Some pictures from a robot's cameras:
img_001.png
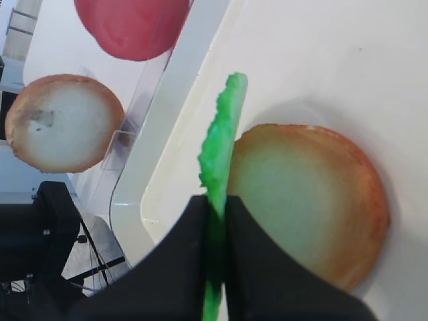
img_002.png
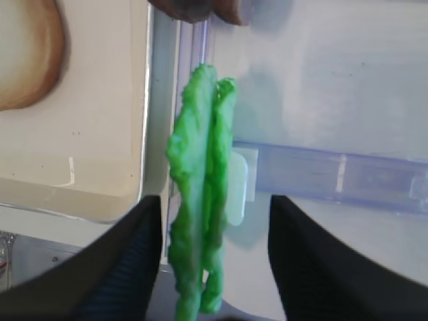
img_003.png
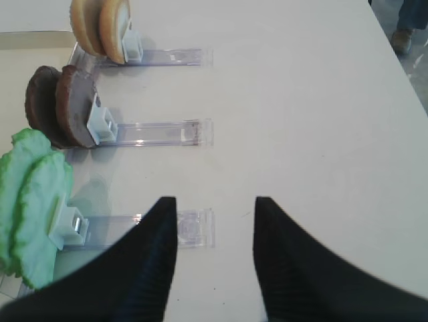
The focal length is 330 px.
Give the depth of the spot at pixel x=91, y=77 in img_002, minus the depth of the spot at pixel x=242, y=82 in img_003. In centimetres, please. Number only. -22.7
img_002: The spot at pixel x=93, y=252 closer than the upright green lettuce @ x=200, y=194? yes
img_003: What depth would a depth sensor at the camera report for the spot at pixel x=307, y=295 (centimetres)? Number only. 6.1
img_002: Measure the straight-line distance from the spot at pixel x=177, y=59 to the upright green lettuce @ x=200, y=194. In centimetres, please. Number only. 13.0
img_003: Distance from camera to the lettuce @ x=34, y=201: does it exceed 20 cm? yes
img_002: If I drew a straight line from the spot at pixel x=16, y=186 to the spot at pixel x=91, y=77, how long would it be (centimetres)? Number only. 10.6
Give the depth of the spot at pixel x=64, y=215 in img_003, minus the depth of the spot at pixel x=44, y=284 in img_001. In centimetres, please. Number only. -11.0
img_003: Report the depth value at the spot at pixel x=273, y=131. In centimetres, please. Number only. 40.7
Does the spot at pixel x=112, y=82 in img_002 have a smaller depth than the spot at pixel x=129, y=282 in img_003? no
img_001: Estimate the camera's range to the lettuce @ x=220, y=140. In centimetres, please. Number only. 11.6
